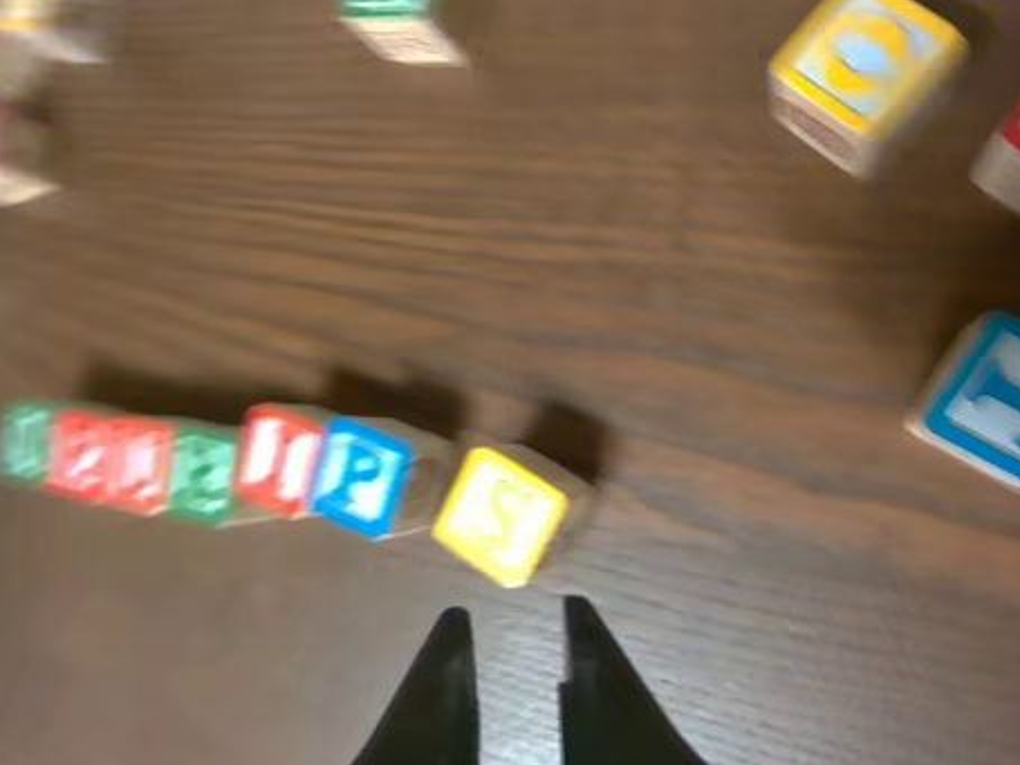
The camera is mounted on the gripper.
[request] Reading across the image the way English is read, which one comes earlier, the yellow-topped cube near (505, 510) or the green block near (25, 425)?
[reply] The green block.
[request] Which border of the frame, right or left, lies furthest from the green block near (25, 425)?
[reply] Right.
